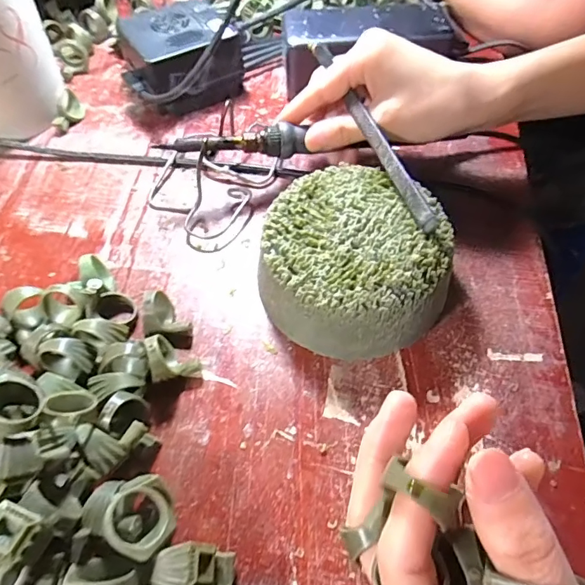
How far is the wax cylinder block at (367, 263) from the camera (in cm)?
25.4
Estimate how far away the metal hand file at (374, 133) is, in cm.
26.7
